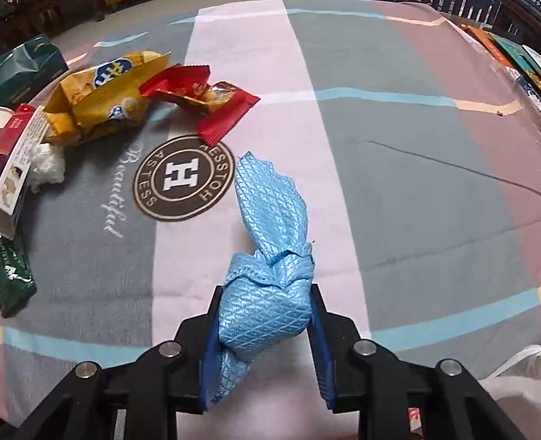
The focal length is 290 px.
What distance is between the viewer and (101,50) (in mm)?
321

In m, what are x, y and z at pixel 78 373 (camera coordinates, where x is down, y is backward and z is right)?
(0.041, -0.058, -0.052)

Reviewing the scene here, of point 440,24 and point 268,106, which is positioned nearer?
point 268,106

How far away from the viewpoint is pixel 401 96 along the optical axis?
0.246m

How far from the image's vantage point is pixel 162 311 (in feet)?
0.544

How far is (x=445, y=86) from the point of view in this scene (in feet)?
0.842

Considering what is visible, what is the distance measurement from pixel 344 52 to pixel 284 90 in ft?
0.337

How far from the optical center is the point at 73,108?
175 millimetres

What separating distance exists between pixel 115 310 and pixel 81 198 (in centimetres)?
10.5

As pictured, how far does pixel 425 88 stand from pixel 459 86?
0.182 feet

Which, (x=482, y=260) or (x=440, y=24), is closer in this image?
(x=482, y=260)

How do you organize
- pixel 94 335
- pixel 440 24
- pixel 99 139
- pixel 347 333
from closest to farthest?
pixel 347 333, pixel 94 335, pixel 99 139, pixel 440 24

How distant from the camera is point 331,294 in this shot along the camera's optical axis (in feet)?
0.550

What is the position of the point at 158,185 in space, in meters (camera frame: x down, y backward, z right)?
(-0.026, -0.209, -0.085)

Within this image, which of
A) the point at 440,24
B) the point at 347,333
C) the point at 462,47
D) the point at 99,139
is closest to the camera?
the point at 347,333

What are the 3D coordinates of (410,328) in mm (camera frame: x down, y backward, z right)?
(66, -155, 86)

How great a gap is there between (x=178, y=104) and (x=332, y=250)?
172 mm

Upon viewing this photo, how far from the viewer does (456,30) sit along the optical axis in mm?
313

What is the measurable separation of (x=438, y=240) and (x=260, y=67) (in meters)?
0.233

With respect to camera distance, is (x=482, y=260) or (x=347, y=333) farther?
(x=482, y=260)

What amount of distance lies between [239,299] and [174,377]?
3.6 cm

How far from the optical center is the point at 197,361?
0.234 ft

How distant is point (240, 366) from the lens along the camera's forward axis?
10.3 centimetres
